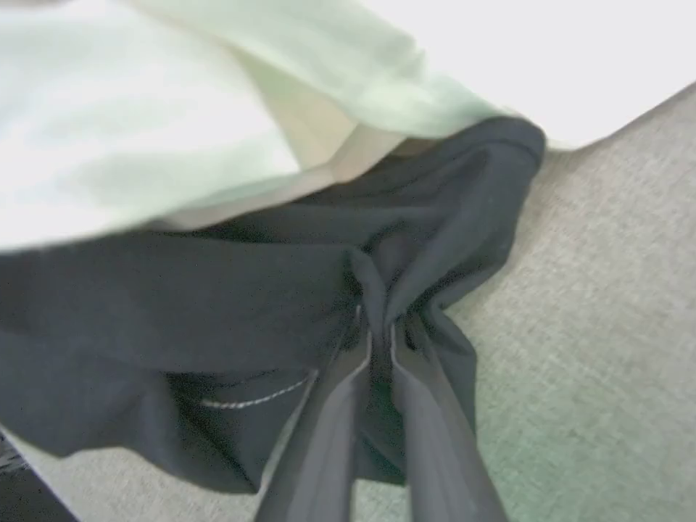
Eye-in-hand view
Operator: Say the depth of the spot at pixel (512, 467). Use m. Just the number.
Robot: 0.099
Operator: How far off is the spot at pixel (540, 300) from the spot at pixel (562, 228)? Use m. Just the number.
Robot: 0.024
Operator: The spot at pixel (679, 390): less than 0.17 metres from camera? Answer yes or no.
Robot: Yes.
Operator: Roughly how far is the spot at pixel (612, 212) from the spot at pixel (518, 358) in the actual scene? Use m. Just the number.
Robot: 0.056
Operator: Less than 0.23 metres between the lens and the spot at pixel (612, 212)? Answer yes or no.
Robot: Yes.
